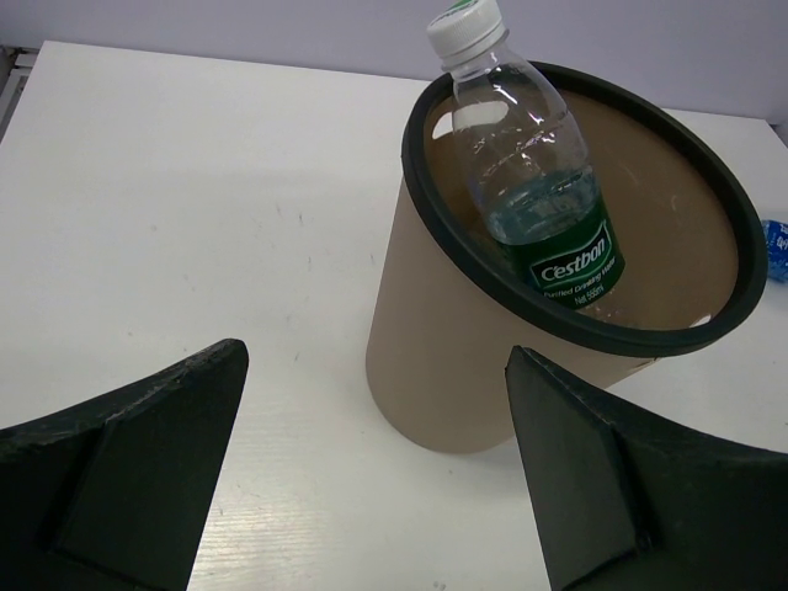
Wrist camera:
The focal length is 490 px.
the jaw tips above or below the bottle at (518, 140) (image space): Below.
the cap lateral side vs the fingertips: Right.
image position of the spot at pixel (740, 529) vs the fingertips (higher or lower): Lower.
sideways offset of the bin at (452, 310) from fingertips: Right 3.4 cm.
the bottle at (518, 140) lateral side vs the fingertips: Right.
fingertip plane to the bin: 6.4 cm.
